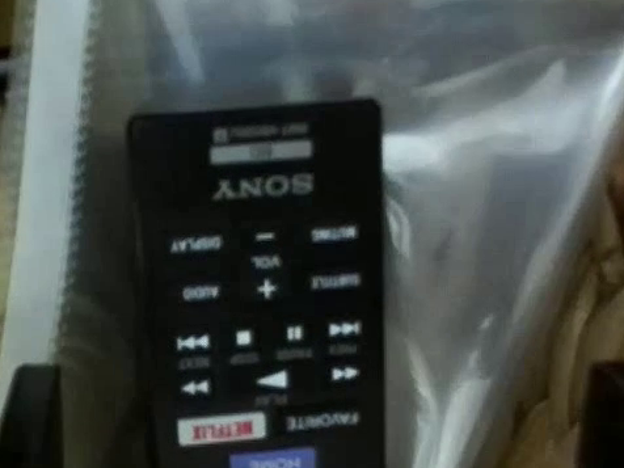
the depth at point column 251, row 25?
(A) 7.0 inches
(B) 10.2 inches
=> A
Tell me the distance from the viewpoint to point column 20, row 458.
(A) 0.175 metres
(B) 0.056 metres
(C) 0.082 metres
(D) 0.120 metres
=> D
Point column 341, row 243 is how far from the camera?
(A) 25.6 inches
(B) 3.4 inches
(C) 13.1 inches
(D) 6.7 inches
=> D
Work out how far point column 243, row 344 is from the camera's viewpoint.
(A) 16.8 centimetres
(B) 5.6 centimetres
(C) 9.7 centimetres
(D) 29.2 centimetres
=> A
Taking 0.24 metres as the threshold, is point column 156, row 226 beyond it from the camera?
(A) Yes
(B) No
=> B
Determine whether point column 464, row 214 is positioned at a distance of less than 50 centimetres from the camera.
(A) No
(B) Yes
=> B
